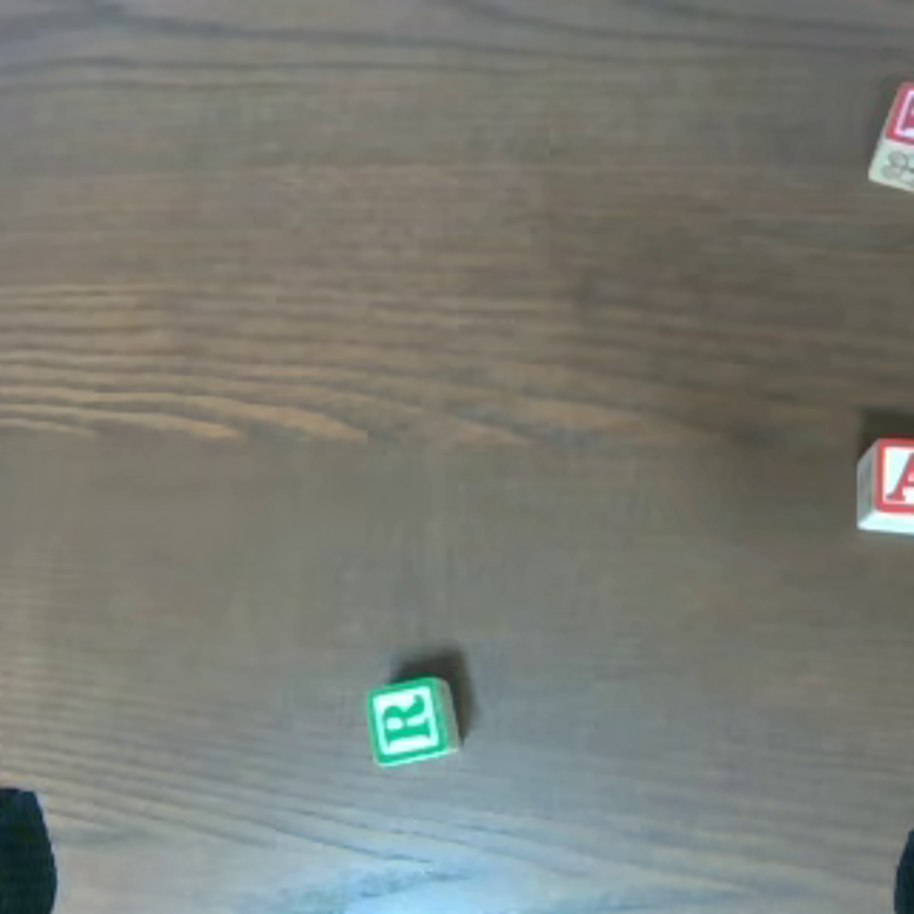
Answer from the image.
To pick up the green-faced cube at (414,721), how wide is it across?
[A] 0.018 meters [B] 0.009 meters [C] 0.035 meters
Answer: [C] 0.035 meters
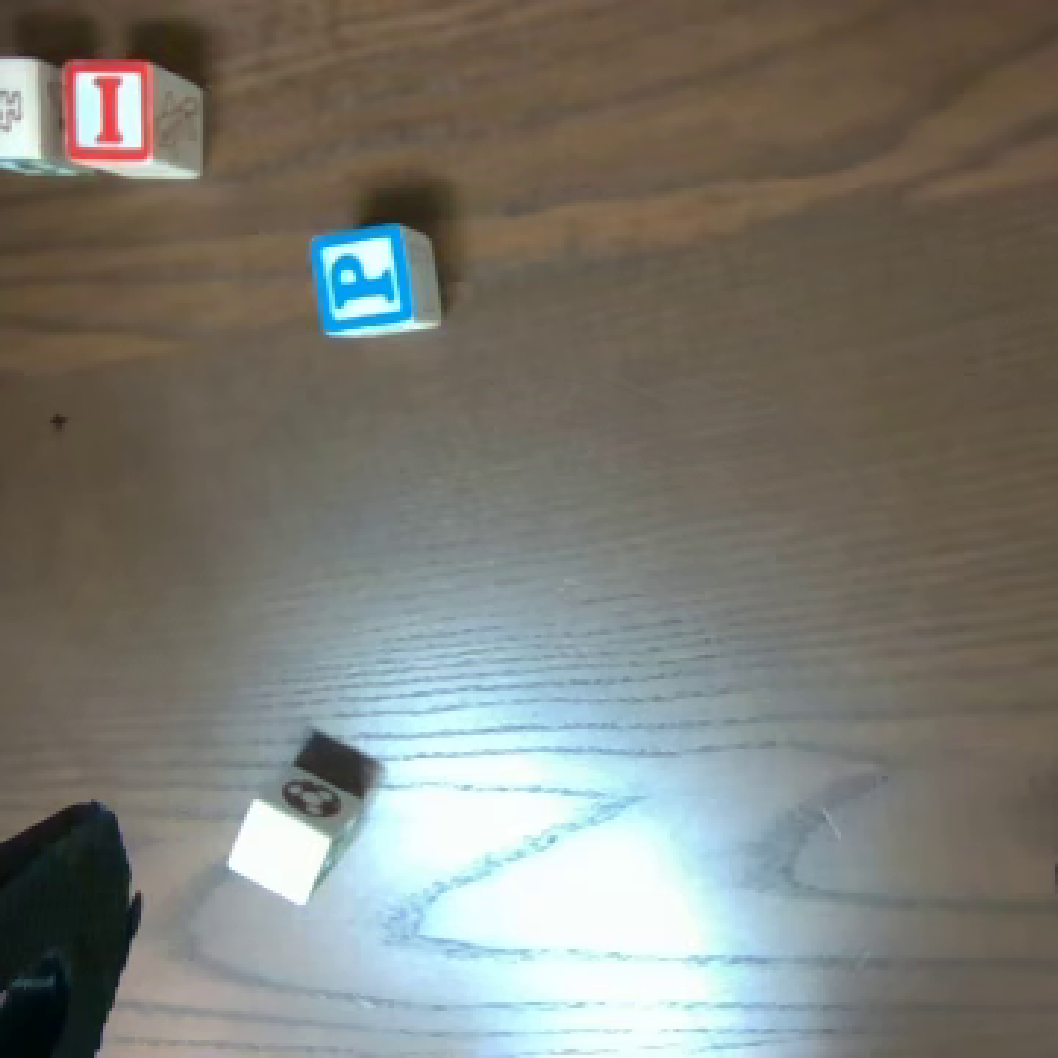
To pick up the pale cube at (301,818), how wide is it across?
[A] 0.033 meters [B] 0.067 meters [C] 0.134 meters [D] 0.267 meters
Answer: [A] 0.033 meters
